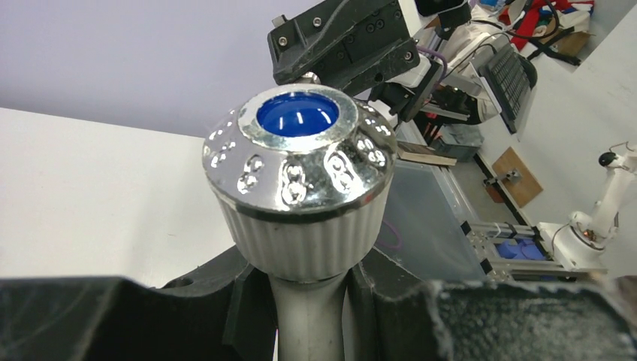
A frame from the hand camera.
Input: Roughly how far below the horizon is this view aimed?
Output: 41°.
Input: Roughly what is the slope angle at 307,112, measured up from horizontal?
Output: 23°.
